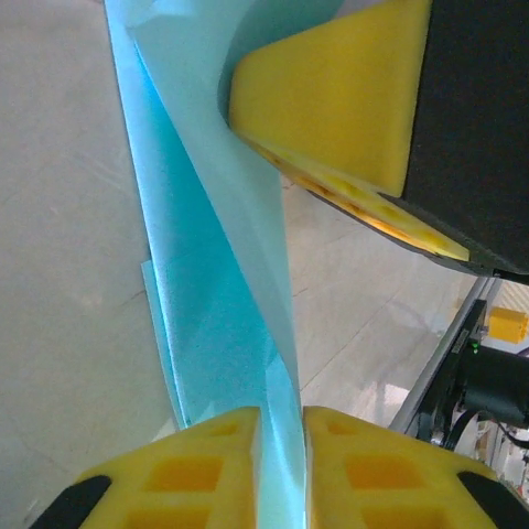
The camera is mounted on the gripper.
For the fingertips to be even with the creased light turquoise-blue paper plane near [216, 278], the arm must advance 0.022 metres.
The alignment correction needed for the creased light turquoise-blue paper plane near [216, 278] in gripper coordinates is 0.015 metres to the left and 0.025 metres up.
